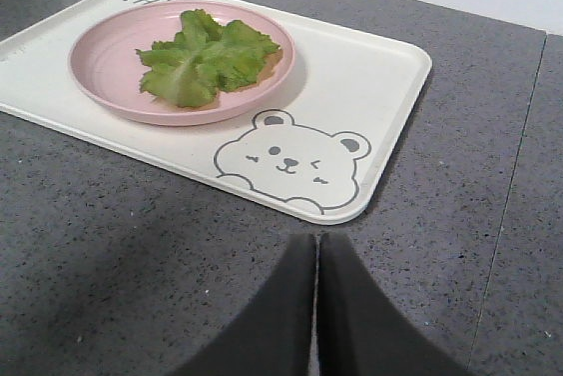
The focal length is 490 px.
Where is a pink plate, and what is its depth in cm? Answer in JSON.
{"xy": [107, 67], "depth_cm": 45.6}
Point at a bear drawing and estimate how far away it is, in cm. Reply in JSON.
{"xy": [302, 166], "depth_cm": 38.6}
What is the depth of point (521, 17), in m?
0.611
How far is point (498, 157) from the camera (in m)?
0.418
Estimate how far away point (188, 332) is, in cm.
27.6
